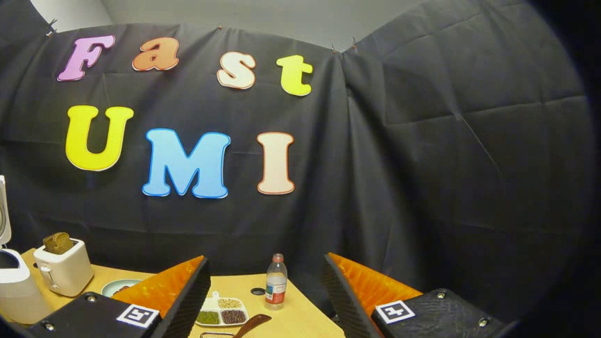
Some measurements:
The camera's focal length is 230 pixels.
Of the two, the pale plate at column 117, row 286 and the surface at column 205, row 92, which is closest to the camera? Use a full sentence.
Of the pale plate at column 117, row 286 and the surface at column 205, row 92, nearest the camera position is the pale plate at column 117, row 286.
What depth would a depth sensor at the camera report for the surface at column 292, row 80? Use a full sentence.
The depth of the surface at column 292, row 80 is 109.3 cm.
Which one's further back, the surface at column 256, row 33 or the surface at column 87, row 80? Use a full sentence.
Of the pair the surface at column 256, row 33 and the surface at column 87, row 80, the one farther out is the surface at column 256, row 33.
quick q: the surface at column 320, row 202 under 200 cm from the cam? Return a boolean.
true
From where this photo was taken, how far away is the surface at column 416, row 267? Use a full sentence.
From the viewpoint of this photo, the surface at column 416, row 267 is 68.9 cm away.
